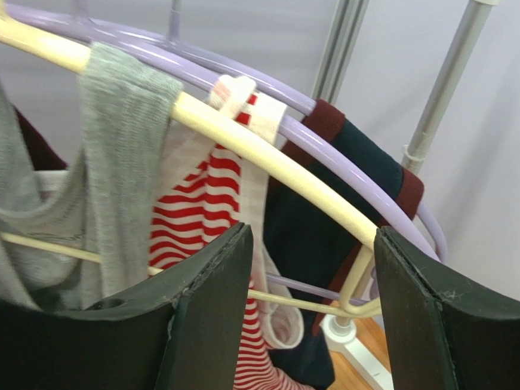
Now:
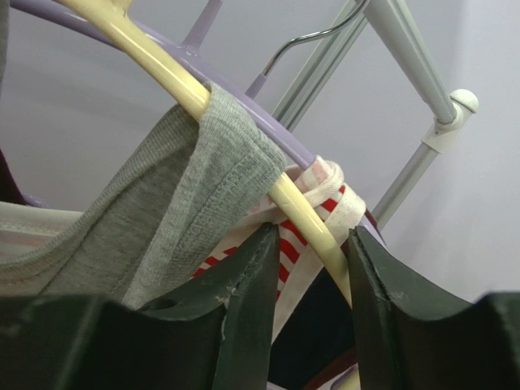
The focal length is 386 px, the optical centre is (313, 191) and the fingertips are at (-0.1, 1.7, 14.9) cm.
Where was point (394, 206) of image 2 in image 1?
[454, 79]
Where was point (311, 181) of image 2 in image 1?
[218, 101]
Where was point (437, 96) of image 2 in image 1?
out of view
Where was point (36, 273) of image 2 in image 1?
[61, 216]
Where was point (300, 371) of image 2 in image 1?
[320, 265]
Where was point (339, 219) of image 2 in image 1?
[258, 130]
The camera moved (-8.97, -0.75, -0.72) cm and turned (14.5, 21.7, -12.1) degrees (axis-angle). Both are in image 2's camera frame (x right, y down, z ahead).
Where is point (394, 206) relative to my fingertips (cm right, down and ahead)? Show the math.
Same point in image 1: (454, 79)
Lens distortion: small
Corrected for the turn = (454, 79) rotated by (-14.5, -21.7, 12.1) degrees = (309, 198)
Shift in x = 309 - 394 = -85 px
Pixels from centre = 309 - 313 = -4 px
Depth = (focal length * move right - pixels from centre * move ahead) / shift = (386 * (-8.97) - (-4) * (-0.72)) / (-85) = (-3462.42 - 2.88) / (-85) = -3465.3 / (-85) = 40.8 cm
Right of the camera = (x - centre x) * depth / focal length = (394 - 313) * 40.8 / 386 = 8.6 cm
Down from the camera = (y - centre y) * depth / focal length = (206 - 191) * 40.8 / 386 = 1.6 cm
From the fingertips = (right, down, depth) - fingertips = (8.6, 1.6, 40.8) - (-0.1, 1.7, 14.9) = (8.7, -0.1, 25.9) cm
Between the fingers? no
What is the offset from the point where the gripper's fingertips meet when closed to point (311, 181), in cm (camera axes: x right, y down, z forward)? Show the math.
Same point in image 1: (218, 101)
Lens distortion: small
Corrected for the turn = (218, 101) rotated by (-14.5, -21.7, 12.1) degrees = (61, 157)
Shift in x = 61 - 311 = -250 px
Pixels from centre = 61 - 313 = -252 px
Depth = (focal length * move right - pixels from centre * move ahead) / shift = (386 * (-8.97) - (-252) * (-0.72)) / (-250) = (-3462.42 - 181.44) / (-250) = -3643.86 / (-250) = 14.6 cm
Right of the camera = (x - centre x) * depth / focal length = (311 - 313) * 14.6 / 386 = -0.1 cm
Down from the camera = (y - centre y) * depth / focal length = (181 - 191) * 14.6 / 386 = -0.4 cm
From the fingertips = (right, down, depth) - fingertips = (-0.1, -0.4, 14.6) - (-0.1, 1.7, 14.9) = (0.0, -2.1, -0.3) cm
Between the fingers? maybe
